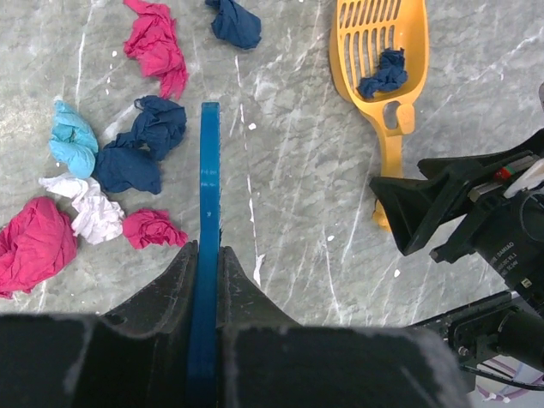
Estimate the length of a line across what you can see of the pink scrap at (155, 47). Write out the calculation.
Physical span ≈ 3.9 cm
Edges: (127, 55), (176, 43)
Apparent span = sqrt((176 - 127)^2 + (55 - 43)^2) = 50 px
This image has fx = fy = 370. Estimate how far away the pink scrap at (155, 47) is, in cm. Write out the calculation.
Depth = focal length * physical span / apparent span = 370 * 3.9 / 50 = 28.9 cm
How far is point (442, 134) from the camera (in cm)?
41.4
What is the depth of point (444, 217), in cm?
26.3
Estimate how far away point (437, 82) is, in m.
0.400
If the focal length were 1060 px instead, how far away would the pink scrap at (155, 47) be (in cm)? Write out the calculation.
Depth = focal length * physical span / apparent span = 1060 * 3.9 / 50 = 82.7 cm
